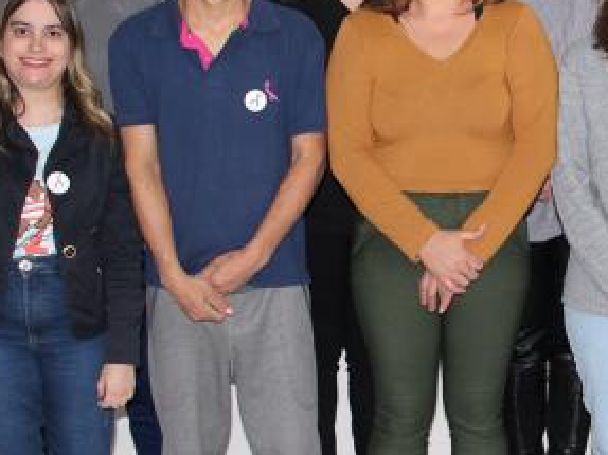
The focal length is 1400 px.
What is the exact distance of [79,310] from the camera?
293 centimetres

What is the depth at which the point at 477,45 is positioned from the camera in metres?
2.81

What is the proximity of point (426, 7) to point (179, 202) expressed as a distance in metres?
0.64

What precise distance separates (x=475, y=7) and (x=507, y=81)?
177 millimetres

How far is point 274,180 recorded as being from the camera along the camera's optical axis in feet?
9.49

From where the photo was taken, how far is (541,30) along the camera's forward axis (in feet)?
9.29

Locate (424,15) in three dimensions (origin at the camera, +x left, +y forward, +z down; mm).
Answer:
(-247, 2864, -435)

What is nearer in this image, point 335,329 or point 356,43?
point 356,43

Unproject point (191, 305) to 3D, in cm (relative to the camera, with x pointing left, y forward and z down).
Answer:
(22, 287, 16)

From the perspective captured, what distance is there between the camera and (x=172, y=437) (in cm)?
298

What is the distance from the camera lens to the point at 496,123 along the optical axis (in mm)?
2817

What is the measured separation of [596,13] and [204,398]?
3.85 ft

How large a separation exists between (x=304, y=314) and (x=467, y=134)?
20.4 inches

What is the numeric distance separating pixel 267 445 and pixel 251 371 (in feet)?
0.55

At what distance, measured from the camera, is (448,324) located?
288cm

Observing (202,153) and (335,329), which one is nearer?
(202,153)

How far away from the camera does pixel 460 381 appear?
2.90 meters

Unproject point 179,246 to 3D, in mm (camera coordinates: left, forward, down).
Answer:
(250, 2921, 39)

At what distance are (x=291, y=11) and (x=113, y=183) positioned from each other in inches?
20.0

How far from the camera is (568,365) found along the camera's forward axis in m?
3.39
